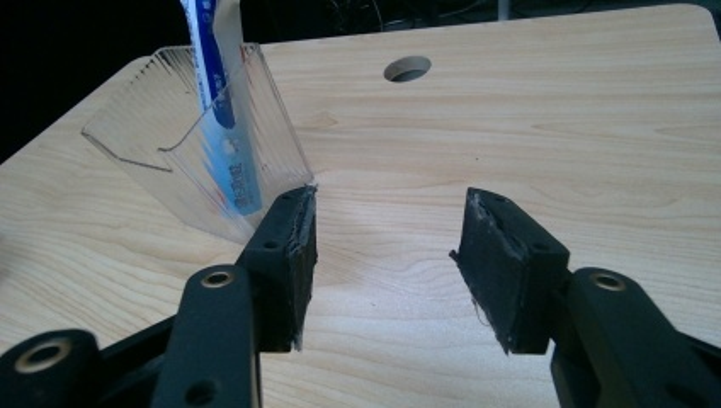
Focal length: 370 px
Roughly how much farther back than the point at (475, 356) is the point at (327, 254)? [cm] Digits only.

6.9

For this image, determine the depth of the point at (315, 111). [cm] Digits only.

38.0

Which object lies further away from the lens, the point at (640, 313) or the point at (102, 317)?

point at (102, 317)

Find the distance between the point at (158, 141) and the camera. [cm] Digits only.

29.3

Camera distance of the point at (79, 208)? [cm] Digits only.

38.8

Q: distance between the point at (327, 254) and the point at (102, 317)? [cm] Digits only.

18.0

